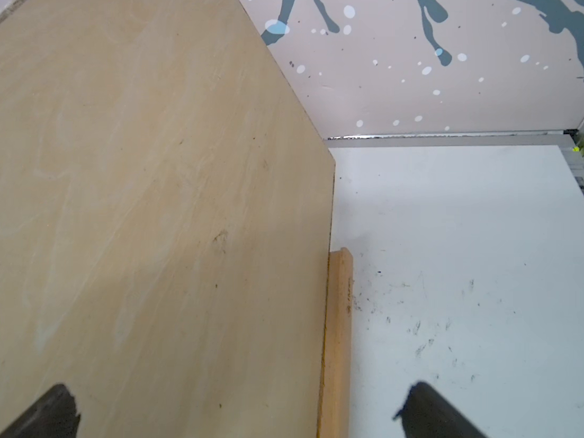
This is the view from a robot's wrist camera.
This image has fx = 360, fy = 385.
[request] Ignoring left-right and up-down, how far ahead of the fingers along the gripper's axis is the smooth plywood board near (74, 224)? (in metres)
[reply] 0.064 m
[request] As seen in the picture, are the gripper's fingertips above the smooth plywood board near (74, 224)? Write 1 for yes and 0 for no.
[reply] 0
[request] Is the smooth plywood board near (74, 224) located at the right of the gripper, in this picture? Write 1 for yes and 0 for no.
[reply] 0
